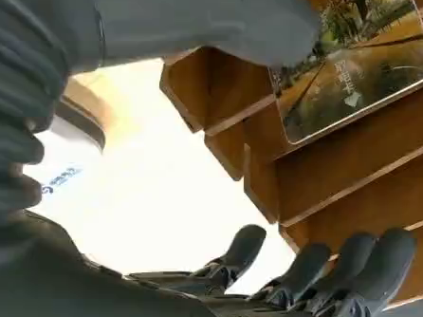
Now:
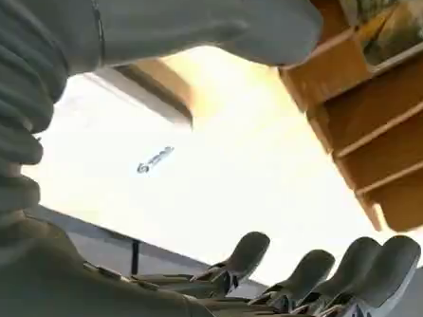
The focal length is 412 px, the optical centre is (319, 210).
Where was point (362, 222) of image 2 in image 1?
hidden
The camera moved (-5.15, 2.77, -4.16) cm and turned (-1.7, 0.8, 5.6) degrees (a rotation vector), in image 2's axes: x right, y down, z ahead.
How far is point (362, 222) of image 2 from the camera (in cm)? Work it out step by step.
Match in image 1: hidden, so can't triangulate
Depth by eye ≈ 49.9 cm
